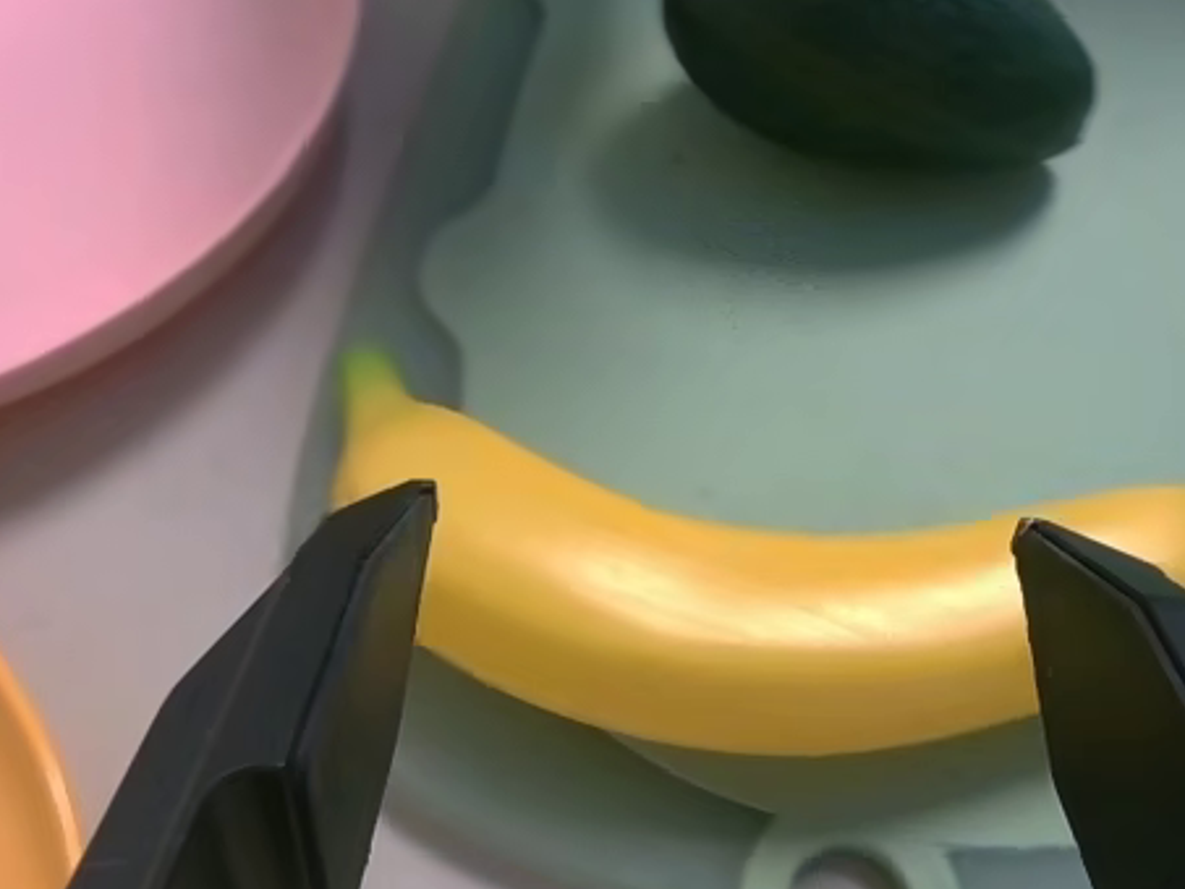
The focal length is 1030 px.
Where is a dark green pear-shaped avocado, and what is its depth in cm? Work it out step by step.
Pixel: (846, 14)
Edges: (665, 9), (1055, 9)
Span in pixels = 1055 − 665 = 390 px
Actual span ≈ 7.6 cm
Depth = focal length × actual span / span in pixels = 1030 × 7.6 / 390 = 20.1 cm
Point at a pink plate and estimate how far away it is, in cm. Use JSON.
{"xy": [79, 53], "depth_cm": 23.9}
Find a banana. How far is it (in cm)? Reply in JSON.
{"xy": [650, 623], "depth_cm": 14.7}
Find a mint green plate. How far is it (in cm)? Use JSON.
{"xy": [741, 333], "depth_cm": 20.8}
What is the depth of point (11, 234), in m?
0.218
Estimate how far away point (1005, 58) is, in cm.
19.5
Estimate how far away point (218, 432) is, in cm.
20.1
